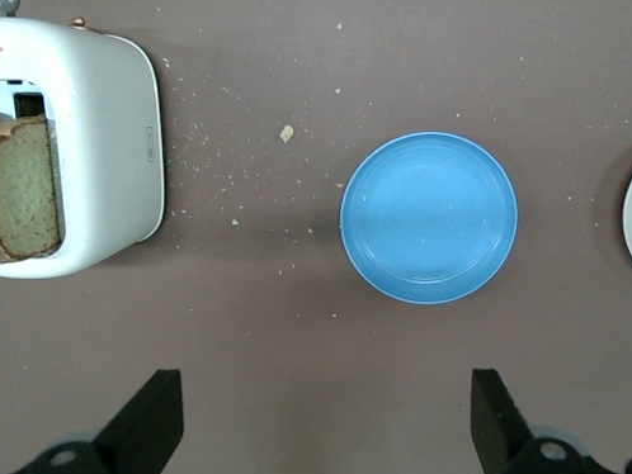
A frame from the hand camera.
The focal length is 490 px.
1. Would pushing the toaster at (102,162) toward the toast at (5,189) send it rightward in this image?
no
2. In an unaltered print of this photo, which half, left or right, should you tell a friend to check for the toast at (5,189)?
left
